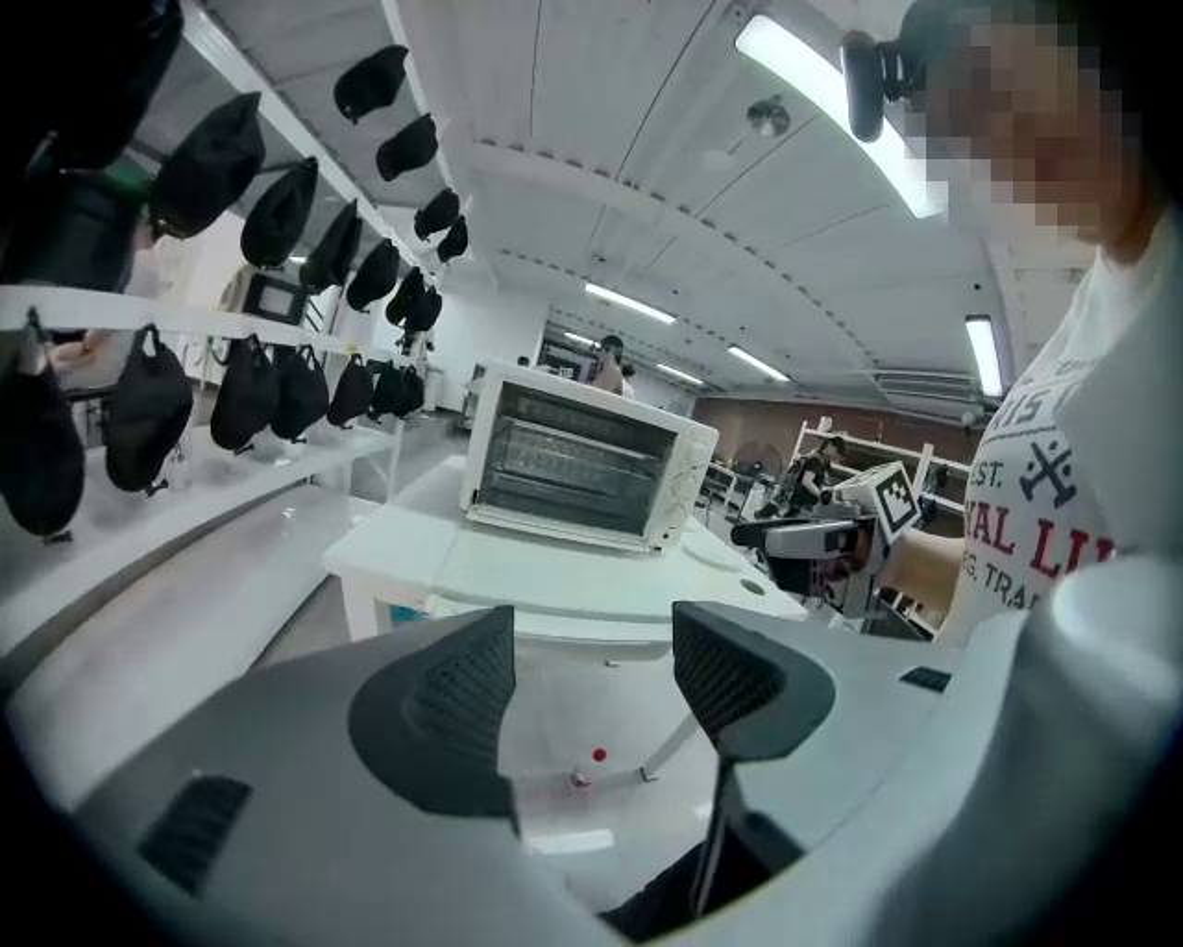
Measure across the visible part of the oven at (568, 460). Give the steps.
Real size ~ 41.4 cm
Opposite edges: (470, 438), (697, 489)
Size in the image = sqrt((697 - 470)**2 + (489 - 438)**2) = 233 px
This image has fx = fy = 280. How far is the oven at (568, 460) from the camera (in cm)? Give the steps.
Depth = focal length * real size / size in the image = 280 * 41.4 / 233 = 49.8 cm
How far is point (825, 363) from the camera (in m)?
3.21
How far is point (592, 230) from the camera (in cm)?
236.9
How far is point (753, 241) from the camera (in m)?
1.78
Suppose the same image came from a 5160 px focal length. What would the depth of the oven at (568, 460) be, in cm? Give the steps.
Depth = focal length * real size / size in the image = 5160 * 41.4 / 233 = 916.8 cm
